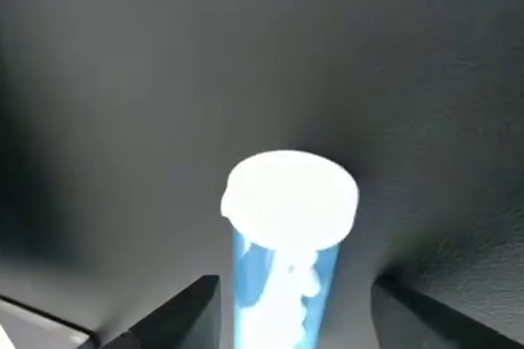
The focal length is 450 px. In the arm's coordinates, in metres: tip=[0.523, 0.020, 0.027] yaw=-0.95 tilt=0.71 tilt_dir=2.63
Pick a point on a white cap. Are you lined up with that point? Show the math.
White cap: pixel (292, 197)
Where the gripper would land if lowered vertically: (300, 294)
Offset right in the image ≈ -0.001 m
Offset up in the image ≈ 0.029 m
Image right, in the arm's axes = (cos(yaw), sin(yaw)) = (cos(-0.95), sin(-0.95)) = (0.582, -0.813)
Image up, in the arm's axes = (-sin(yaw), cos(yaw)) = (0.813, 0.582)
Move = offset right × image right + offset up × image up = -0.001 × (0.582, -0.813) + 0.029 × (0.813, 0.582) = (0.023, 0.018) m
Target = tip + move = (0.523, 0.020) + (0.023, 0.018) = (0.546, 0.038) m
Length of the move = √(0.023² + 0.018²) = 0.029 m
Lined up (within 0.02 m)? 0.029 ≥ 0.02, so no
